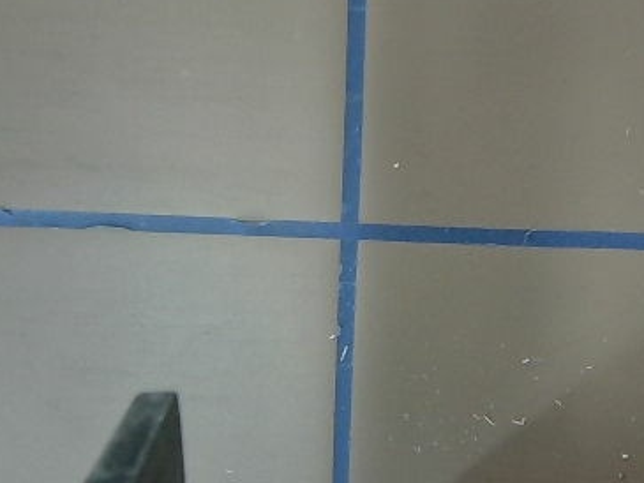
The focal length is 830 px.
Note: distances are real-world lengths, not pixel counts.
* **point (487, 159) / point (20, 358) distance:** 28.9cm
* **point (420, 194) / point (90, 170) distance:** 17.9cm
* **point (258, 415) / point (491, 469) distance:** 14.2cm
